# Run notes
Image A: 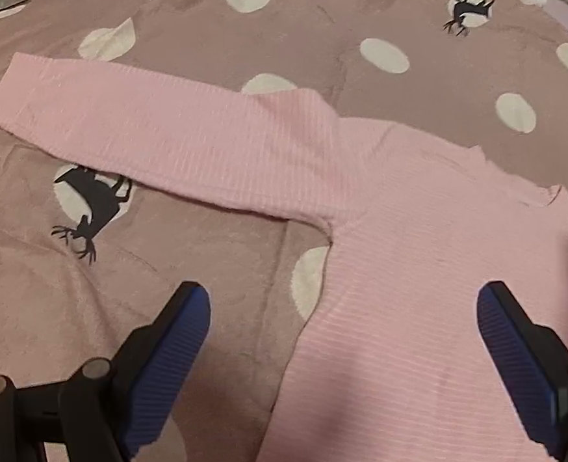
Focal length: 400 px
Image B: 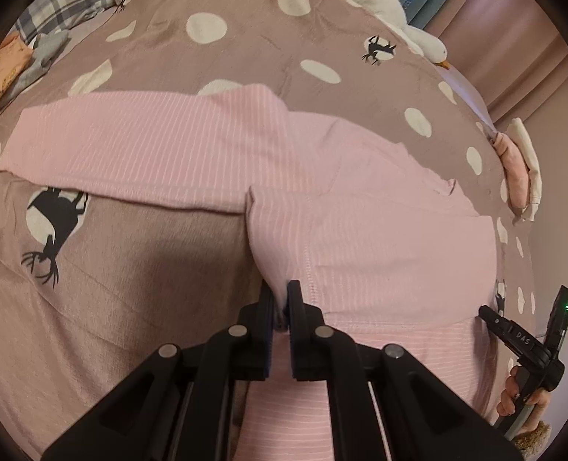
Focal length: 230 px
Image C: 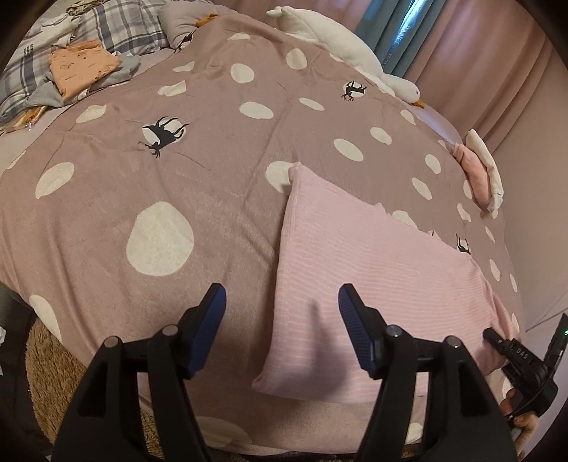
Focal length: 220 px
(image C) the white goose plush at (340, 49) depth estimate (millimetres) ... 553
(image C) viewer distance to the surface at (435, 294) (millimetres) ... 244
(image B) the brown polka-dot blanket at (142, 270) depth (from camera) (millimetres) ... 123
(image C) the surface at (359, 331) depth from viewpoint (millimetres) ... 84
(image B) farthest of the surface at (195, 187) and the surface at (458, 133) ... surface at (458, 133)
